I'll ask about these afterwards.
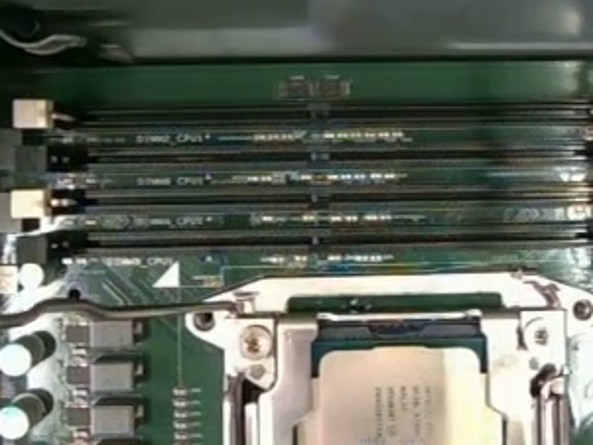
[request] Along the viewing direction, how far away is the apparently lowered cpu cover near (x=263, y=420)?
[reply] 19.1cm.
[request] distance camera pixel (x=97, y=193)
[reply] 19.3cm.
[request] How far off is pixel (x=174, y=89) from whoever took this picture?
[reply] 19.3cm.
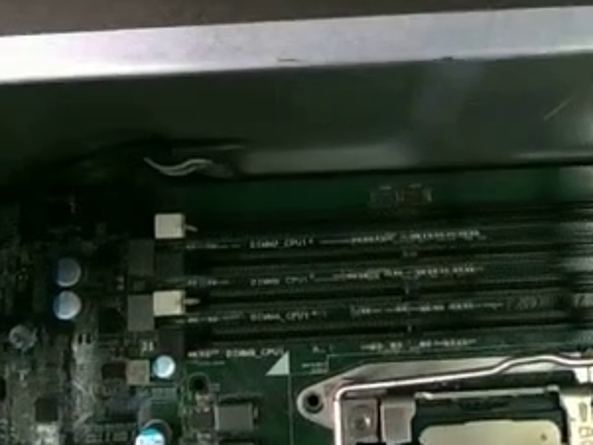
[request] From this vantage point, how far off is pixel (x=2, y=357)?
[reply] 22.8cm.
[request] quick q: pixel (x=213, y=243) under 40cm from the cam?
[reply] Yes.
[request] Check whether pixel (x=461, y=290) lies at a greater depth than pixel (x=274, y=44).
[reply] Yes.
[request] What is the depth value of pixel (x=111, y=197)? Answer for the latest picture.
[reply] 22.9cm.
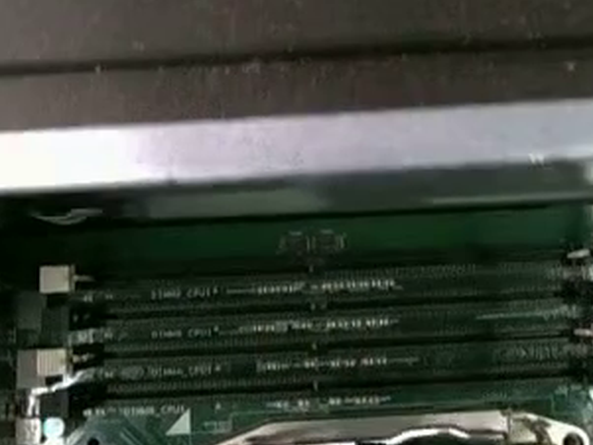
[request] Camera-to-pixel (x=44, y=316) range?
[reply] 19.7cm.
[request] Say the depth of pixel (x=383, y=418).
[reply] 20.8cm.
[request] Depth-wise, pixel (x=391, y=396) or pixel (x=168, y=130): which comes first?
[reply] Pixel (x=168, y=130).
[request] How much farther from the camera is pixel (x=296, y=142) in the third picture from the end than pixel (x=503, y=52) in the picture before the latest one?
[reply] 11.4cm.
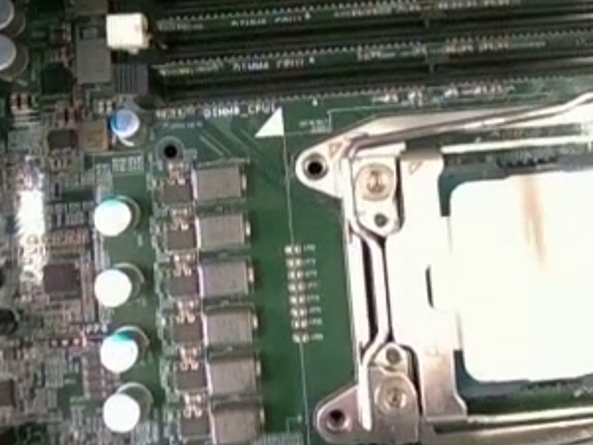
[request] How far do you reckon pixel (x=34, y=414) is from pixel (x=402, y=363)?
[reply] 8.1cm.
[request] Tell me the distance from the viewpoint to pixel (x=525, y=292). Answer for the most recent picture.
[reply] 16.6cm.
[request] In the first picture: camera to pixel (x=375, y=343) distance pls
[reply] 18.9cm.
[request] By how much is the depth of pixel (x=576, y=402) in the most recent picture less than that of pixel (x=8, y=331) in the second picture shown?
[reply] 5.8cm.
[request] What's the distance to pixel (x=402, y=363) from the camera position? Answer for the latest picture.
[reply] 17.1cm.
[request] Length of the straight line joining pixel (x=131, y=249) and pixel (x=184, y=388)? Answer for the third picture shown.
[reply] 4.0cm.
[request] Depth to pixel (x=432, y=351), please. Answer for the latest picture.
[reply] 16.8cm.
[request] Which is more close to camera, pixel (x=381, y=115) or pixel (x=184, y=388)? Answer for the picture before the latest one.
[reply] Pixel (x=381, y=115).
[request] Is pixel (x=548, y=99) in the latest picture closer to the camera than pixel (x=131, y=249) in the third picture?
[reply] Yes.
